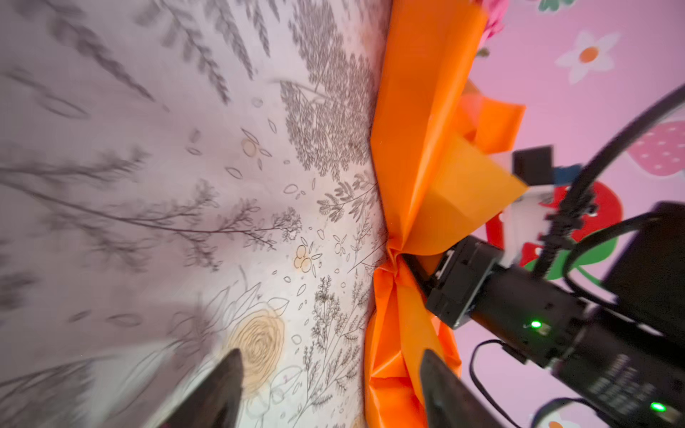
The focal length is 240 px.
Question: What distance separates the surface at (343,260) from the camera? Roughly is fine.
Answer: The surface at (343,260) sits about 0.19 m away.

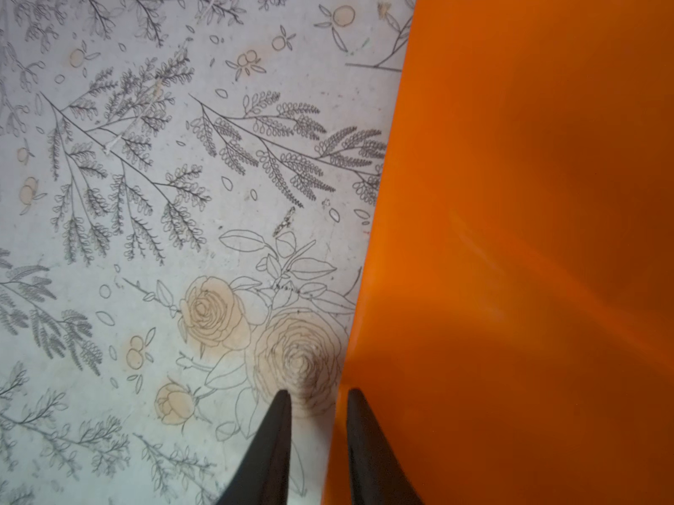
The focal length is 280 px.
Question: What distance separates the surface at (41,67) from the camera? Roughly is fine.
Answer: The surface at (41,67) sits about 0.14 m away.

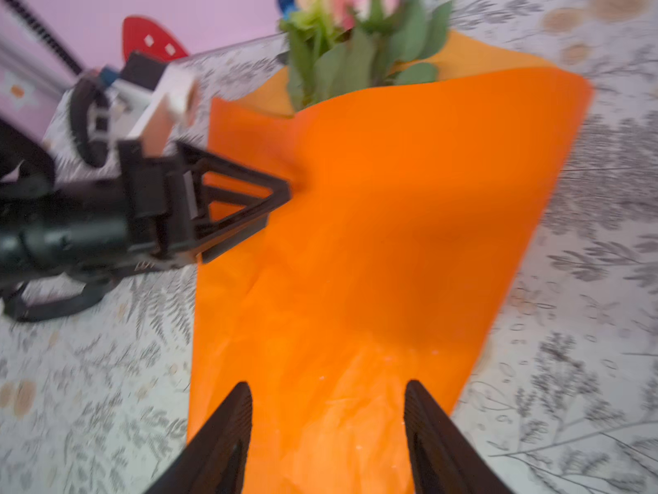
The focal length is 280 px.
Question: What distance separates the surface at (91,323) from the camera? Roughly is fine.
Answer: The surface at (91,323) sits about 0.34 m away.

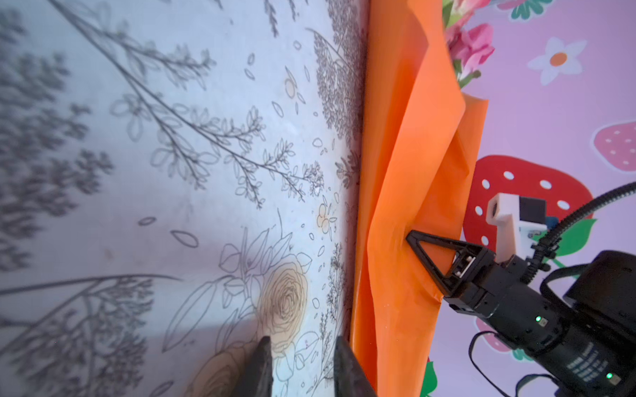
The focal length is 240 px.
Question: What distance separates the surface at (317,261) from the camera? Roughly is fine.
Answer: The surface at (317,261) sits about 0.13 m away.

